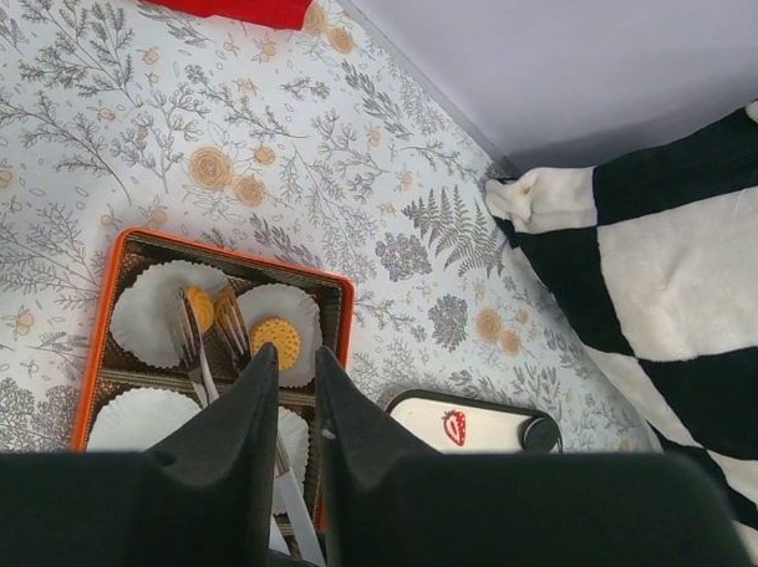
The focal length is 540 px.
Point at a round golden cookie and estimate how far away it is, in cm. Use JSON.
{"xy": [271, 330], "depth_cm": 47.0}
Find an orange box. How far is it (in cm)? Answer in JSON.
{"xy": [115, 373], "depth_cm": 39.5}
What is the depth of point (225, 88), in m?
0.49
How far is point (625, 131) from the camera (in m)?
0.56
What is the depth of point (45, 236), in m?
0.41
